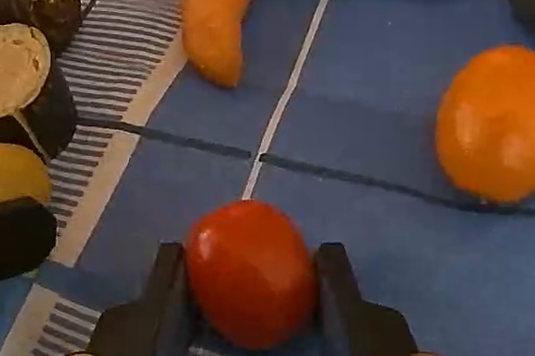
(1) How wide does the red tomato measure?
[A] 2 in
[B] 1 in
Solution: B
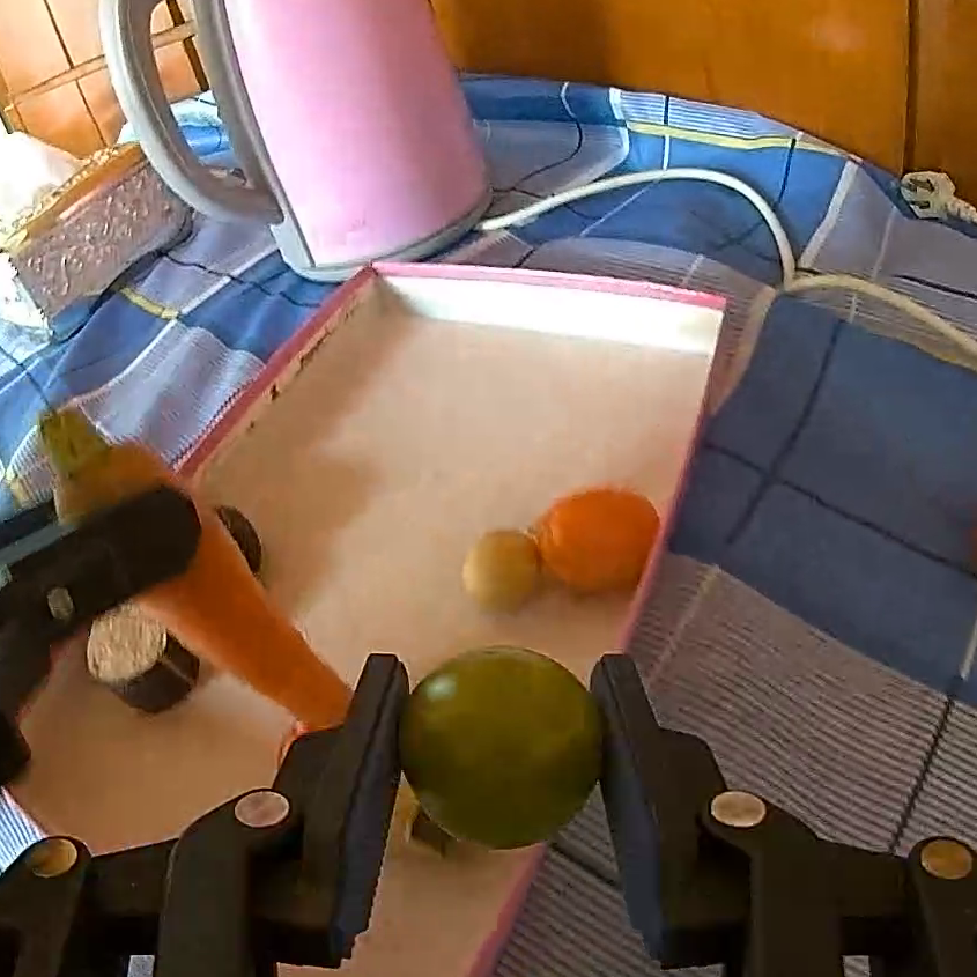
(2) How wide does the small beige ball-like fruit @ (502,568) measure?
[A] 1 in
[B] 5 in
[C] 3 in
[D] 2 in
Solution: A
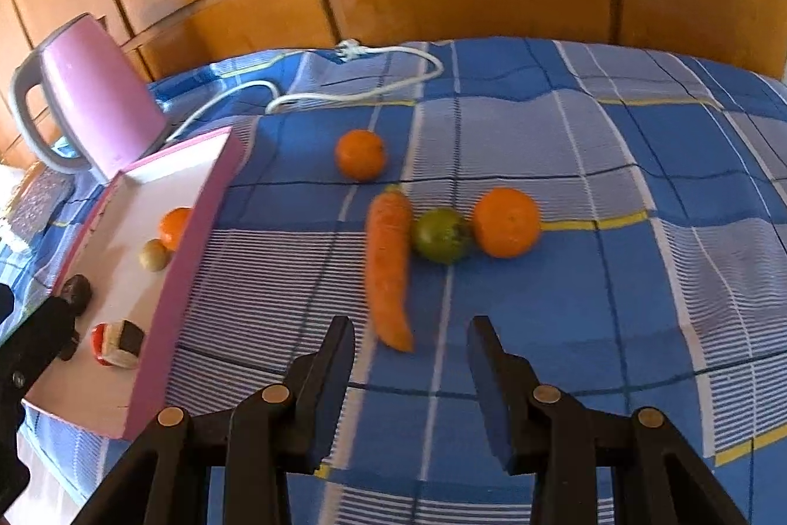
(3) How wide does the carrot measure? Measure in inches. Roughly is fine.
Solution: 1 in
